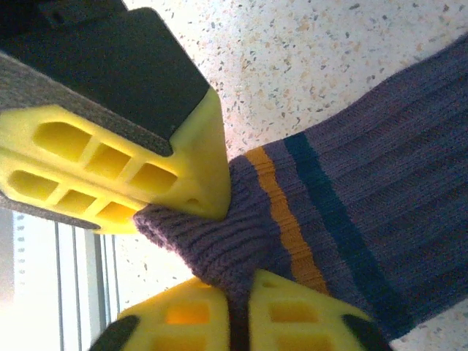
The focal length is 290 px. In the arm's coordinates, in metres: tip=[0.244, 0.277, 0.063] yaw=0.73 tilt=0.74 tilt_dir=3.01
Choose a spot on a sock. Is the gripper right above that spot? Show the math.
Sock: at (380, 197)
Where the gripper would land: (295, 255)
Offset right in the picture ≈ 0.040 m
Offset up in the picture ≈ 0.028 m
Picture right, in the arm's axes = (cos(yaw), sin(yaw)) = (cos(0.73), sin(0.73)) = (0.745, 0.667)
Picture up, in the arm's axes = (-sin(yaw), cos(yaw)) = (-0.667, 0.745)
Move = offset right × picture right + offset up × picture up = 0.040 × (0.745, 0.667) + 0.028 × (-0.667, 0.745) = (0.011, 0.048) m
Goal = tip + move = (0.244, 0.277) + (0.011, 0.048) = (0.255, 0.325) m
Distance to move = √(0.011² + 0.048²) = 0.049 m
Lined up (within 0.02 m)? 0.049 ≥ 0.02, so no
